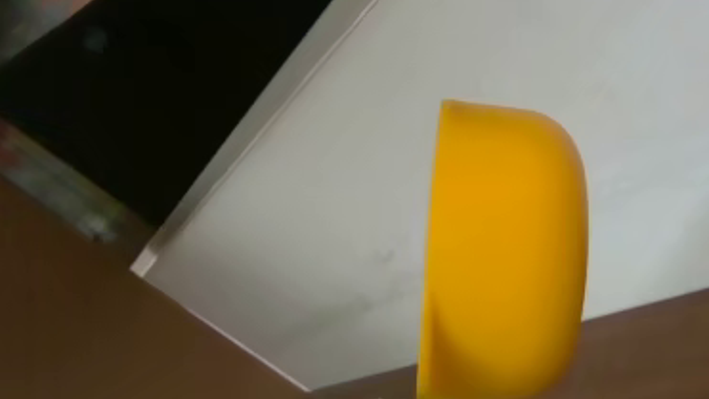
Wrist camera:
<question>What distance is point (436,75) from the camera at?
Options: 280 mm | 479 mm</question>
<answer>479 mm</answer>
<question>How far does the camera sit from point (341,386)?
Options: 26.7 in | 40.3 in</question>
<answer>40.3 in</answer>
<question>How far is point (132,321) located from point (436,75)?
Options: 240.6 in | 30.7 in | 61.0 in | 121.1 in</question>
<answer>30.7 in</answer>
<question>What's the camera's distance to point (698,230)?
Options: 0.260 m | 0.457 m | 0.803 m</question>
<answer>0.457 m</answer>
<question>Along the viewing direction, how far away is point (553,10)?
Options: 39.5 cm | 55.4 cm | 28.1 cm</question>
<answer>39.5 cm</answer>
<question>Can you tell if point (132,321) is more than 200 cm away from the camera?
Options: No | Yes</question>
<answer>No</answer>
